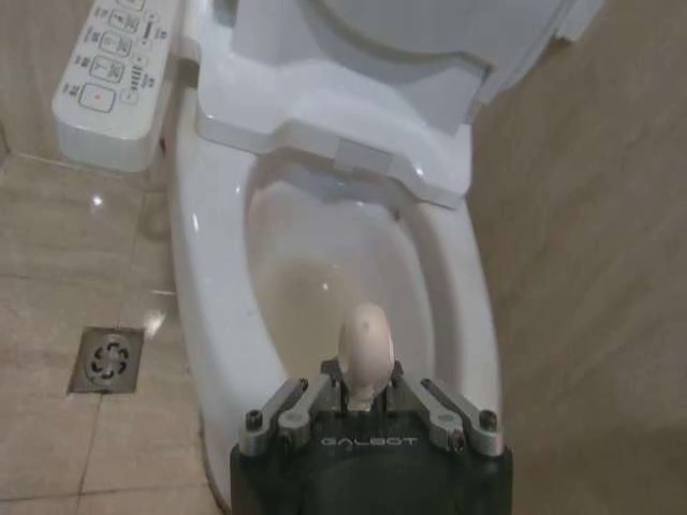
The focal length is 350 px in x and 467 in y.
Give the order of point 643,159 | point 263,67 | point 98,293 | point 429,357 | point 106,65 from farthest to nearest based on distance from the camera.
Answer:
point 98,293 → point 643,159 → point 429,357 → point 263,67 → point 106,65

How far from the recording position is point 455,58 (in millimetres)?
448

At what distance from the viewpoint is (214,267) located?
0.317m

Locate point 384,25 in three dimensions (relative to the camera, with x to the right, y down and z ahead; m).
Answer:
(0.042, -0.206, 0.404)

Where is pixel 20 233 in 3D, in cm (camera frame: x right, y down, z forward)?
(-66.7, -4.2, 70.3)

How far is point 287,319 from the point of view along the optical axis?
0.511 meters

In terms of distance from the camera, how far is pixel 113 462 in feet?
1.863

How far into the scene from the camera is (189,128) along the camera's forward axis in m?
0.396

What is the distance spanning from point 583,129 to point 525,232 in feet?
0.613

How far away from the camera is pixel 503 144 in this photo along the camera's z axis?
849 mm

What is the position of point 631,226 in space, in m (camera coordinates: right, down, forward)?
(0.477, -0.043, 0.581)

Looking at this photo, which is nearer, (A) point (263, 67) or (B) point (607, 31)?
(A) point (263, 67)

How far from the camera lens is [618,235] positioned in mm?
596

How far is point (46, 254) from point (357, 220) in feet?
2.112

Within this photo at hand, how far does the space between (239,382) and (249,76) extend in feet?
0.886

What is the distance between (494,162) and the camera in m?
0.874

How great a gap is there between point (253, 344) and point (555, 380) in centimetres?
63.1

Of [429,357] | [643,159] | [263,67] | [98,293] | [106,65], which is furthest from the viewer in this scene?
[98,293]

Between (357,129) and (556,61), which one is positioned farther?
(556,61)

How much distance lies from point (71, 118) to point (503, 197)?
0.826 m

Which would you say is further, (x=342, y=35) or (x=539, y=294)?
(x=539, y=294)

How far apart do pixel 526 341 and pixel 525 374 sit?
0.053 meters

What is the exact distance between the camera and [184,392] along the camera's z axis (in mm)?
663
